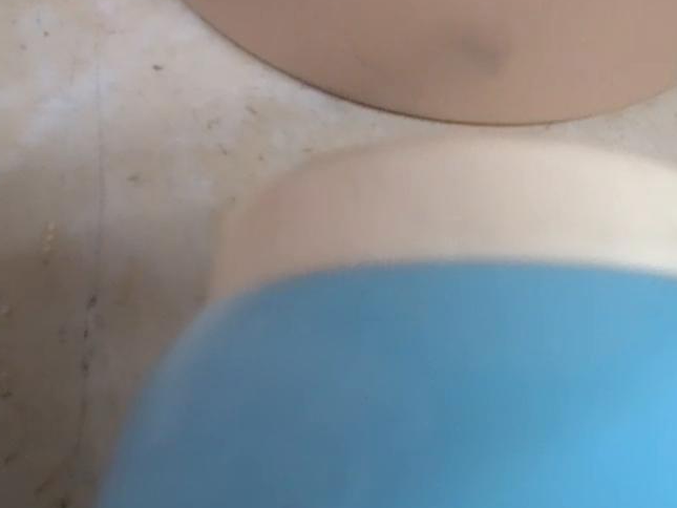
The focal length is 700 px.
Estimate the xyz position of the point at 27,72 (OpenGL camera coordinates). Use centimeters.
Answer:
(-6.6, 3.8, -16.7)

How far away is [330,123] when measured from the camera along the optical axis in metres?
0.162

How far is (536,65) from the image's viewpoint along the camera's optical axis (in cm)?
14.1

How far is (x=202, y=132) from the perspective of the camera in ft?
0.526

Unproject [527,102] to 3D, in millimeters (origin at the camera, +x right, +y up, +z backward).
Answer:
(43, 32, -151)

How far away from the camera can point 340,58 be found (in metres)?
0.151

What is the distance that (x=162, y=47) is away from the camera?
17.2 cm

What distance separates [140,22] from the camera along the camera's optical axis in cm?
17.5

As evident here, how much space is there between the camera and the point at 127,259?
0.146 meters

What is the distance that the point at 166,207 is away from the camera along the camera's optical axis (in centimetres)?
15.1

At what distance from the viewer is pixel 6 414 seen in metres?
0.133

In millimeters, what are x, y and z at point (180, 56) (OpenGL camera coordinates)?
(-35, 44, -170)
